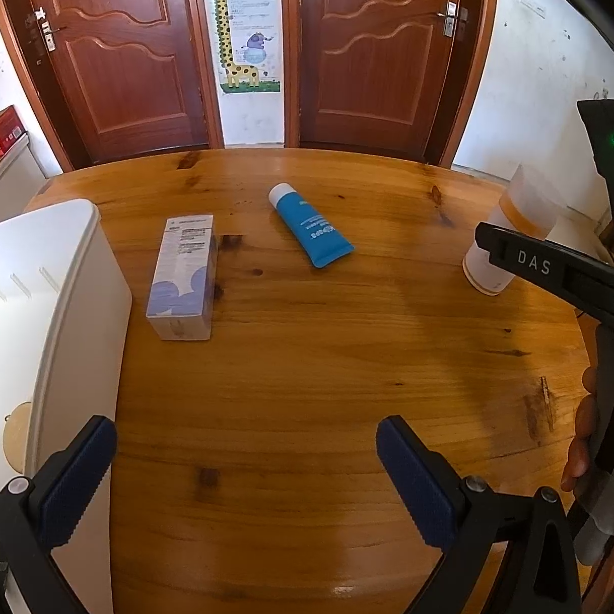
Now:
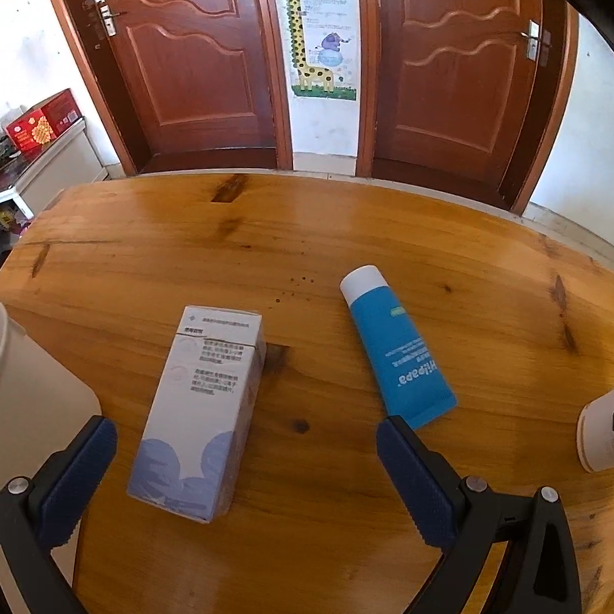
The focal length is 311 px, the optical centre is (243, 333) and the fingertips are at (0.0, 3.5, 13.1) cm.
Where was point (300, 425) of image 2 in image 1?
[256, 272]
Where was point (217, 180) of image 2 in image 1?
[177, 157]
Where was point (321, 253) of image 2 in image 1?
[255, 187]
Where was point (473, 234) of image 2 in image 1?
[361, 167]
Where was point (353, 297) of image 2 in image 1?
[276, 201]
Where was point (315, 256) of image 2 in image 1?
[252, 189]
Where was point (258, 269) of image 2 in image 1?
[215, 200]
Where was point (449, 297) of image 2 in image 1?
[342, 201]
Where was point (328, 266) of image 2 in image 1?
[261, 193]
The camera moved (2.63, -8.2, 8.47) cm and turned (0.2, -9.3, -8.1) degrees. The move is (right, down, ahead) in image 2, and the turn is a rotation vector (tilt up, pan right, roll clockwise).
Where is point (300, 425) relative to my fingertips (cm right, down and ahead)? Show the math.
In image 1: (256, 272)
Lens distortion: small
Without the rotation = (256, 272) rotated by (-0.2, 9.3, 8.1) degrees = (316, 278)
Shift in y = 278 − 425 = -147 px
Pixels from centre = 278 − 333 = -55 px
Depth = (focal length × move down − pixels from centre × move ahead) ÷ shift = (311 × (-8.2) − (-55) × 8.47) ÷ (-147) = (-2550.2 − (-465.85)) ÷ (-147) = -2084.35 ÷ (-147) = 14.2 cm
Right of the camera ≈ 2.7 cm
Down from the camera ≈ 4.4 cm
Offset = (right, down, depth) − fingertips = (2.7, 4.4, 14.2) − (0.0, 3.5, 13.1) = (2.7, 0.9, 1.1) cm
Would closing now pinch that exact spot? maybe
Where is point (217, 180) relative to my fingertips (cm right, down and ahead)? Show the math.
In image 1: (177, 157)
Lens distortion: too large to triangulate
Depth by eye ≈ 23.4 cm
Right of the camera ≈ -2.2 cm
Down from the camera ≈ -12.6 cm
Offset = (right, down, depth) − fingertips = (-2.2, -12.6, 23.4) − (0.0, 3.5, 13.1) = (-2.2, -16.1, 10.3) cm
Would closing now pinch that exact spot? no
